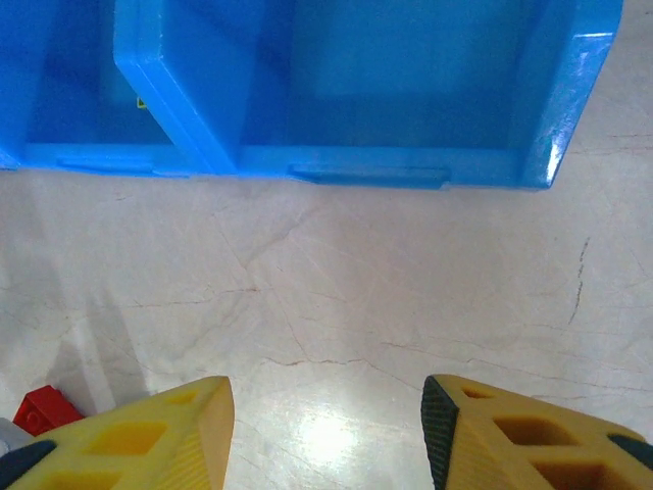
the small red brick @ <41, 408> approach depth from the gripper tips	14.7 cm
lateral correction for the small red brick @ <41, 408>	Left
the small red brick @ <41, 408> height off gripper centerline, wrist view	Down 17.1 cm
distance, fingertips to the tray @ <337, 92>	19.1 cm
